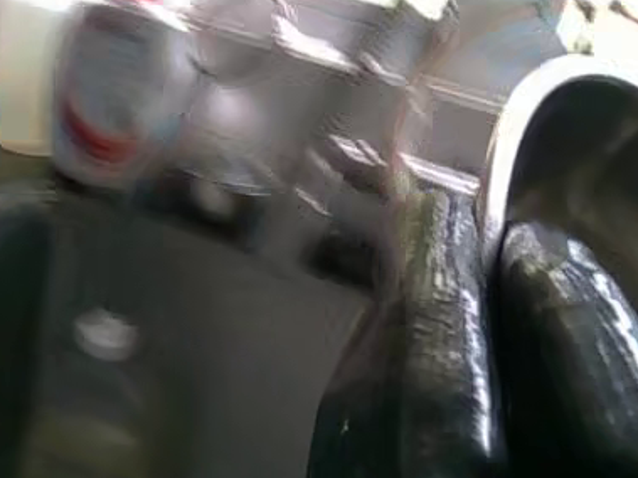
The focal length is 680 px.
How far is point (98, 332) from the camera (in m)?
0.431
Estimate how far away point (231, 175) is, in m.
0.486
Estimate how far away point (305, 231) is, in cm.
46.8
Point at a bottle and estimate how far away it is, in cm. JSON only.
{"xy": [85, 456], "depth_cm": 45.5}
